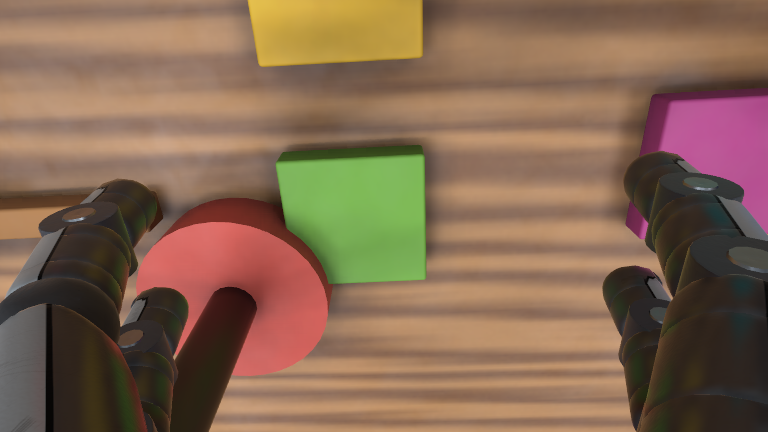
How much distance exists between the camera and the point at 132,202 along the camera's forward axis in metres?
0.117

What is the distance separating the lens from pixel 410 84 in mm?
225

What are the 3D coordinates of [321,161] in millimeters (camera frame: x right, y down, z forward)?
(-31, -27, 224)

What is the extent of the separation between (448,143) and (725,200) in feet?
0.505

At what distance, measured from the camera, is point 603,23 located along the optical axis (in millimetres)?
212

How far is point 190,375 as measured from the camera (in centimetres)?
18.6

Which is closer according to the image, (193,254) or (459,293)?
(193,254)

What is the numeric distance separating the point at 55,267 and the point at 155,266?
16.7cm

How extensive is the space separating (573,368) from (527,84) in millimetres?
198

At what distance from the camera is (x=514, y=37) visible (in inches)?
8.46

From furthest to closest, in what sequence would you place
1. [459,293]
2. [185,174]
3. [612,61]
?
[459,293] → [185,174] → [612,61]

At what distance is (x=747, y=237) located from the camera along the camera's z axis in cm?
7.8

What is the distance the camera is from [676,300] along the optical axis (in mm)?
71

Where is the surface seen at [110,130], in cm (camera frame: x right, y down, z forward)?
(-14.3, -4.5, 23.5)

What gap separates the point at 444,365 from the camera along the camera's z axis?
12.09 inches

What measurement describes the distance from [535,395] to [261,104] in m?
0.266

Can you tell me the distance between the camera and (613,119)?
0.232 metres

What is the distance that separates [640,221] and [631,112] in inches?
2.28

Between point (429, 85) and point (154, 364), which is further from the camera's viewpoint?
point (429, 85)

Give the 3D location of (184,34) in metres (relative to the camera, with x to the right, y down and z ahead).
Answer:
(-0.095, -0.086, 0.214)

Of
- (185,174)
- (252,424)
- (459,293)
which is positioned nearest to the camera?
(185,174)

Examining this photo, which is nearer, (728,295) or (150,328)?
(728,295)

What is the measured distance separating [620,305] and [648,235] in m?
0.030
